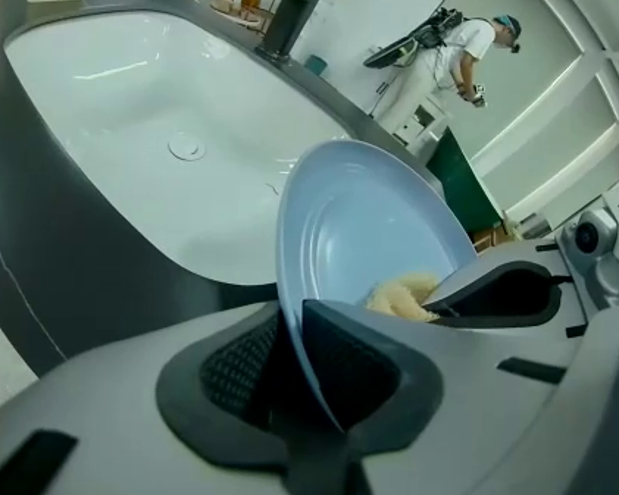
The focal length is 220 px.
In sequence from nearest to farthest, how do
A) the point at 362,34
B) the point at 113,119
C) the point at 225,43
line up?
1. the point at 113,119
2. the point at 225,43
3. the point at 362,34

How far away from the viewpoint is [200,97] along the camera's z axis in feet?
0.945

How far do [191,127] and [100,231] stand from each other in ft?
0.970

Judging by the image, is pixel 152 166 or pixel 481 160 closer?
pixel 152 166

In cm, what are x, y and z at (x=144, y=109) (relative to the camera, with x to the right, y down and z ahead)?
(-25.7, -20.4, 24.3)

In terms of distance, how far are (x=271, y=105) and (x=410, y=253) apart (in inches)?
11.06

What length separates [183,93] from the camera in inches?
11.01

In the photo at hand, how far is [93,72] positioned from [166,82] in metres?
0.130

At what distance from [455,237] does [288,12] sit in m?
0.375

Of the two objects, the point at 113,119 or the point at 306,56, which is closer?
the point at 113,119

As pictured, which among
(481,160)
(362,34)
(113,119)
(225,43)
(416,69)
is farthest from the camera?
(481,160)

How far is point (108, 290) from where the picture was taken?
0.274 ft

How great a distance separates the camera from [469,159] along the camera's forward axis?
241.5 centimetres

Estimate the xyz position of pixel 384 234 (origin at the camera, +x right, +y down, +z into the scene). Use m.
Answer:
(0.067, -0.010, 0.195)

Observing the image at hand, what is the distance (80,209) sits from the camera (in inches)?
3.25

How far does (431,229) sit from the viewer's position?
225 millimetres

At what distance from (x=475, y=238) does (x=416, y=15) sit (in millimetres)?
2565

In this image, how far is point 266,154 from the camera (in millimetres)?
318

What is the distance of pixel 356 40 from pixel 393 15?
0.494 m

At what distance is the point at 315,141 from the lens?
0.985ft

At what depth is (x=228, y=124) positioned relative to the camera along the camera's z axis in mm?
307

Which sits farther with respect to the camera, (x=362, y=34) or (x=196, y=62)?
(x=362, y=34)

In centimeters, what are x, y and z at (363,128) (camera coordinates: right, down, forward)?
(9.1, -18.6, 31.7)
